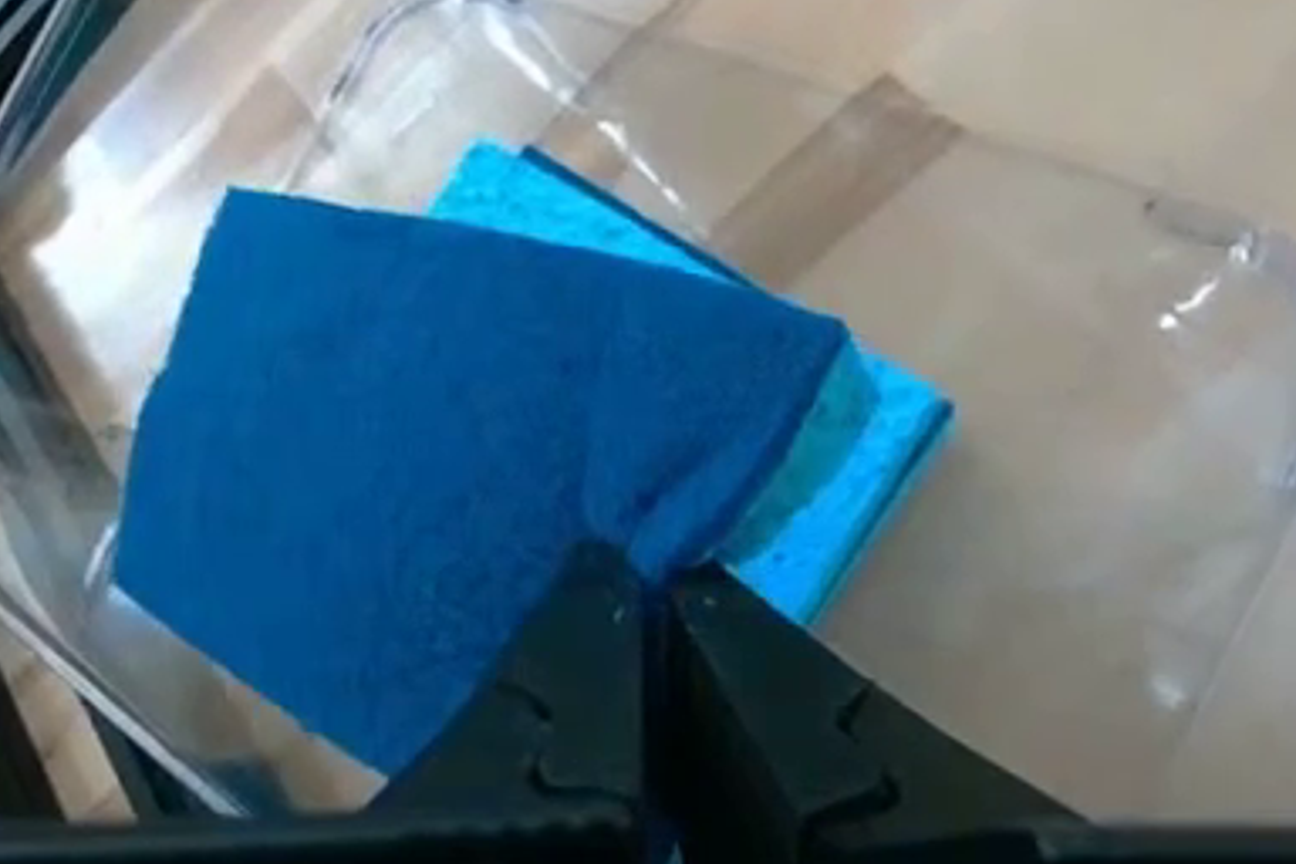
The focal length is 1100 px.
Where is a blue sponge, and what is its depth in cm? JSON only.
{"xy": [433, 477], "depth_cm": 14.8}
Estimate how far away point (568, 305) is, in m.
0.14
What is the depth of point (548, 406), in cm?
14.1
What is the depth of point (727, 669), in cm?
7.7
